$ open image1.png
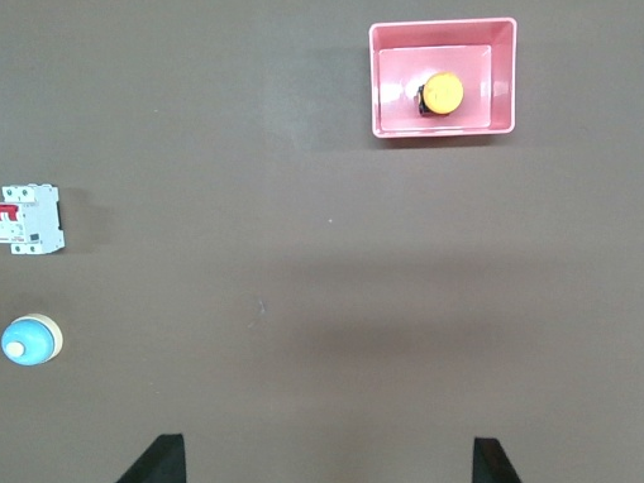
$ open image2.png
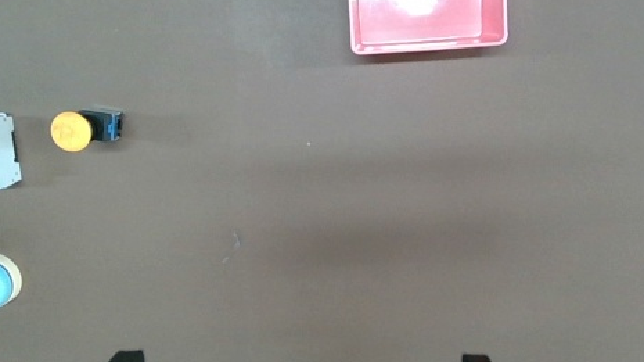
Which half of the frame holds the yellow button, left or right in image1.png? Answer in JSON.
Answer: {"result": "right"}
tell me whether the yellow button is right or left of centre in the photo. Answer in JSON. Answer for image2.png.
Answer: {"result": "left"}
